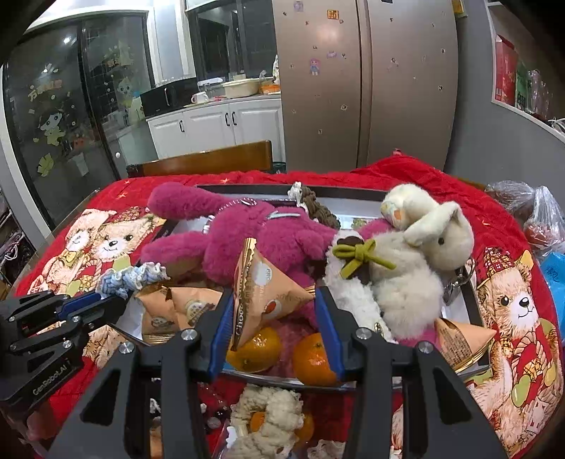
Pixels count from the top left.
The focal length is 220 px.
distance camera to the point at x=216, y=88 (inches): 58.1
distance between the point at x=248, y=233 and the point at x=331, y=139 (inches): 39.5
direct distance the point at x=212, y=363–the point at x=341, y=251 (inches): 3.9
the point at x=331, y=139 observed depth (inches): 39.1
